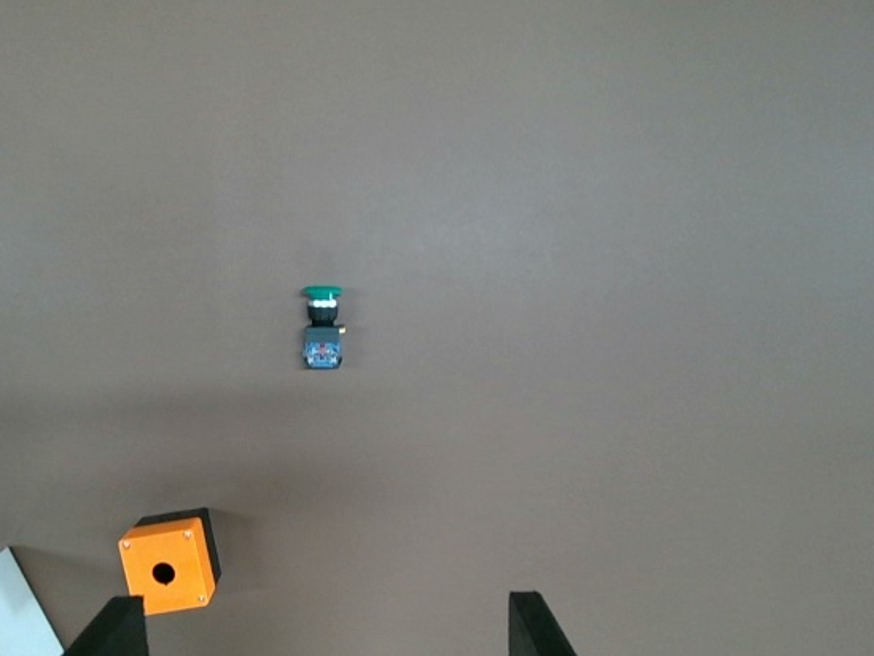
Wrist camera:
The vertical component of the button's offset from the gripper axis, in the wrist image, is 0.059 metres up.
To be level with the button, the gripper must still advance 0.432 metres.
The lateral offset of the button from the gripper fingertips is 0.030 metres to the left.
